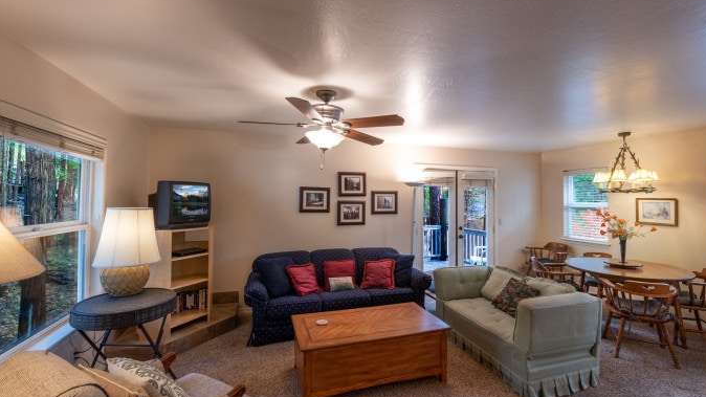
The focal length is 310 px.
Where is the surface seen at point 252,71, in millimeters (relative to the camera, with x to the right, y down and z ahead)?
(-719, -914, 2226)

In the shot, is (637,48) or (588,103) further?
(588,103)

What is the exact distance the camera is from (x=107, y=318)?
2.14m

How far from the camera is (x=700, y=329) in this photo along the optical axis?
333cm

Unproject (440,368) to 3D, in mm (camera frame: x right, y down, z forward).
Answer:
(745, 1440, 2608)

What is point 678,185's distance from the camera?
387 centimetres

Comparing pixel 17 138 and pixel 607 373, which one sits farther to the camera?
pixel 607 373

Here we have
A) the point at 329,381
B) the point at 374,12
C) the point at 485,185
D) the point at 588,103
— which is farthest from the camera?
the point at 485,185

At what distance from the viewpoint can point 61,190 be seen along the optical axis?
8.26 feet

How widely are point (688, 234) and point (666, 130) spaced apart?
1332 mm

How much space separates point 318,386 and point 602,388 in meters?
2.33

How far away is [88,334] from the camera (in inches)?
108

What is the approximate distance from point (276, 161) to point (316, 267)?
158cm

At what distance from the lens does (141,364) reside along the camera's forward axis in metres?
1.56

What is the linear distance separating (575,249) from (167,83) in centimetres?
607

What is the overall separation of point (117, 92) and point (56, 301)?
1.78 meters

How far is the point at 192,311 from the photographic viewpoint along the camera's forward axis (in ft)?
11.8

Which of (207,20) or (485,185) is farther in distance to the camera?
(485,185)

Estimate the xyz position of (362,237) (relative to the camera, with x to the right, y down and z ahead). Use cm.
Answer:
(16, 59, 472)

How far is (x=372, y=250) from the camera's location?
444 cm

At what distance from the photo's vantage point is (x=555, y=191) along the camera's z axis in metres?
5.41

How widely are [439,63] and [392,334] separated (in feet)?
6.85

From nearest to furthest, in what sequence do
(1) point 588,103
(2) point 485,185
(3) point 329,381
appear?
(3) point 329,381
(1) point 588,103
(2) point 485,185
